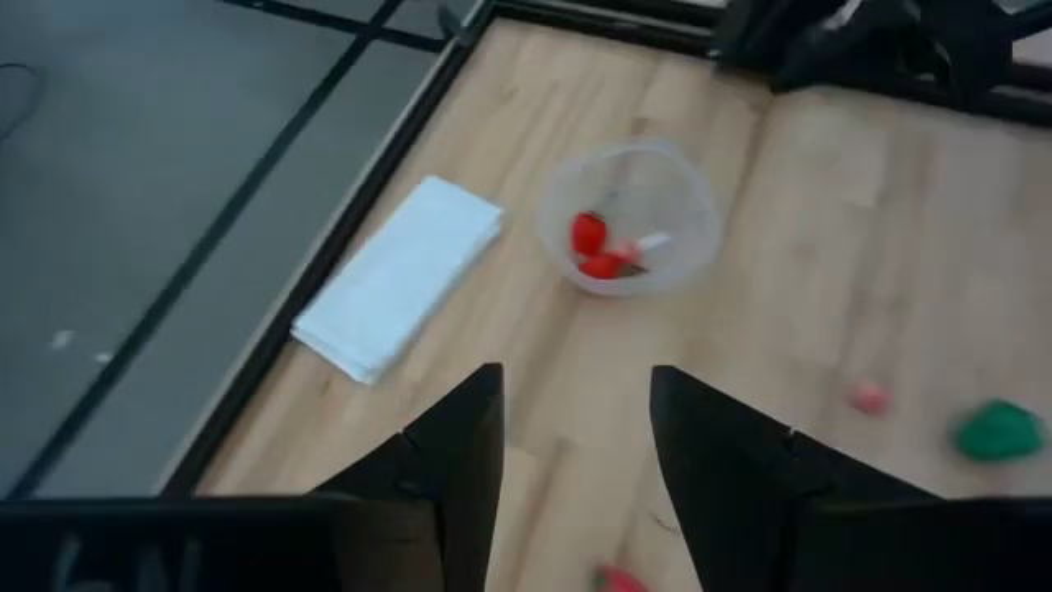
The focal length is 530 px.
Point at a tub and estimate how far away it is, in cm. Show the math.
Pixel: (633, 216)
Edge pixels: (545, 245), (710, 195)
Size in the image = √((710 - 545)² + (245 - 195)²) = 172 px
Physical size ≈ 19.0 cm
Distance from the camera = focal length · physical size / size in the image = 530 · 19.0 / 172 = 58.5 cm
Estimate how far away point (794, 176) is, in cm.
58.8
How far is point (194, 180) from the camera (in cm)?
177.3
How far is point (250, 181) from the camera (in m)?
1.75
